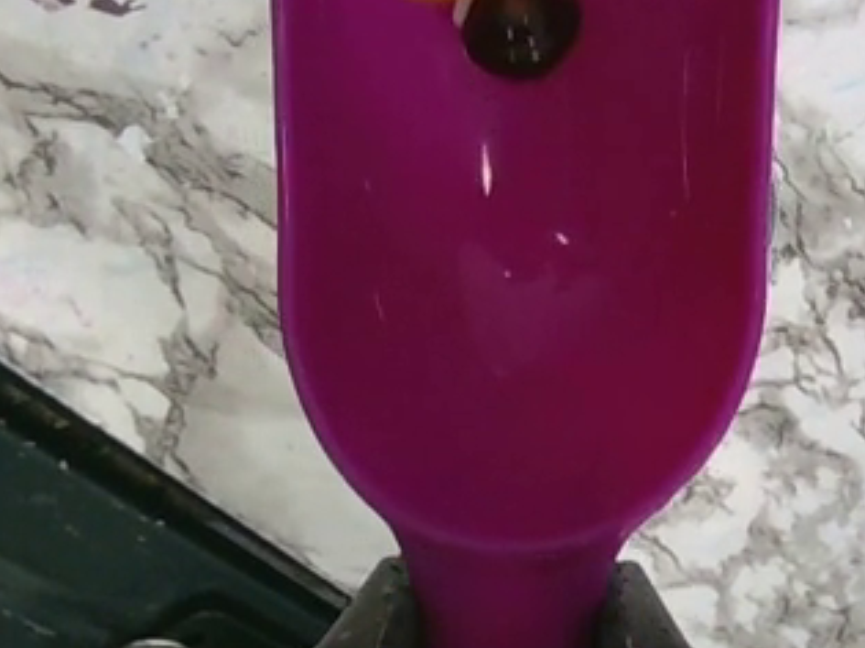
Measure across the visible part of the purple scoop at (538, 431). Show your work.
Actual size ≈ 4.7 cm
Endpoints: (317, 431), (723, 431)
Size in pixels = 723 − 317 = 406 px
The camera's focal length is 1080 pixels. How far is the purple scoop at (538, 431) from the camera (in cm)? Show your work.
Depth = focal length × actual size / size in pixels = 1080 × 4.7 / 406 = 12.5 cm
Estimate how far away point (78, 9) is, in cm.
22.0
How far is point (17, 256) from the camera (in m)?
0.258
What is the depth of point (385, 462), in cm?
12.4
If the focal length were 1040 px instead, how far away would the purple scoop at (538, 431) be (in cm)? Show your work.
Depth = focal length × actual size / size in pixels = 1040 × 4.7 / 406 = 12.0 cm
